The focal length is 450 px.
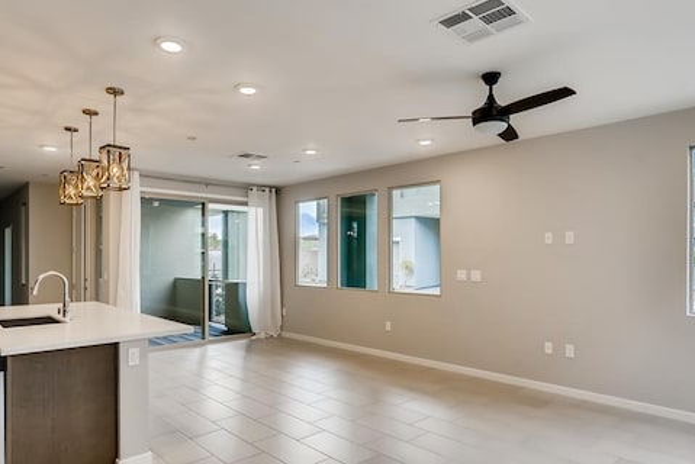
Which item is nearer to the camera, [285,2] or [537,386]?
[285,2]

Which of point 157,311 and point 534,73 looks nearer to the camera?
point 534,73

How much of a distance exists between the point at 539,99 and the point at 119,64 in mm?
2695

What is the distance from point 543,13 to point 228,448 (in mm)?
3346

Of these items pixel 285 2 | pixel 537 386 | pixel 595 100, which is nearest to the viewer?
pixel 285 2

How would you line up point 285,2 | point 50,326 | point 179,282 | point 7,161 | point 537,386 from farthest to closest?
point 179,282, point 7,161, point 537,386, point 50,326, point 285,2

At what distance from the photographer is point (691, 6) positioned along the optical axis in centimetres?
239

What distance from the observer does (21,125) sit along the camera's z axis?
4.21 m

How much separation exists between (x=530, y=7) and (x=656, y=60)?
4.02 ft

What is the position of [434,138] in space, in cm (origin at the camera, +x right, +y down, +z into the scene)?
(91, -97, 487)

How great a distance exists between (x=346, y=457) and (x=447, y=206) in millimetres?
3422

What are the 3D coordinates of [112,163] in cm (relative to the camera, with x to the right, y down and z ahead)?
(-168, -49, 324)

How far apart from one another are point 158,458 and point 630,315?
4.11 meters

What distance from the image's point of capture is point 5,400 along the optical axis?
2547 mm

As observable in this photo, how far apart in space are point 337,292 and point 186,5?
200 inches

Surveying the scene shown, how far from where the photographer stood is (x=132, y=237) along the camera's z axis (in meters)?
6.25

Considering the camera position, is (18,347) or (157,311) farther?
(157,311)

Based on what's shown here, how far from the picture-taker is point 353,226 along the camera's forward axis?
22.6ft

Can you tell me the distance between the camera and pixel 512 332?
490 centimetres

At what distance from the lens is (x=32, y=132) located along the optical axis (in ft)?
14.6

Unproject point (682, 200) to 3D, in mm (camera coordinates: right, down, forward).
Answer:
(2834, -253, 3925)

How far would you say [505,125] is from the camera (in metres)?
3.30

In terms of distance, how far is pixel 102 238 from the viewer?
6.56 meters
